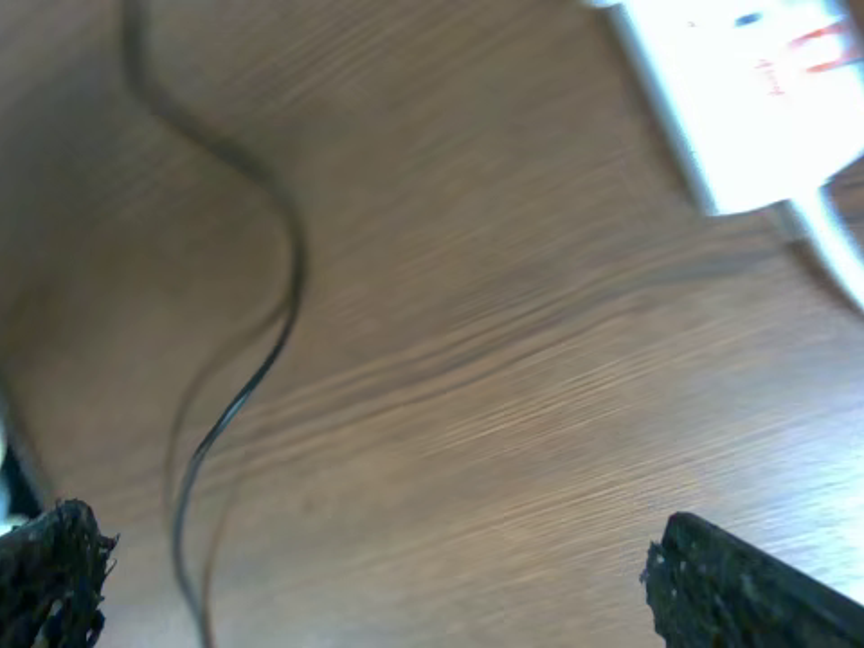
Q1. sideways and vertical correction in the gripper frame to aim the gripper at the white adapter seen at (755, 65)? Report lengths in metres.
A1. Shift 0.149 m to the right and 0.068 m up.

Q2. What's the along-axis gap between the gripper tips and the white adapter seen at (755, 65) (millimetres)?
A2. Something like 186 mm.

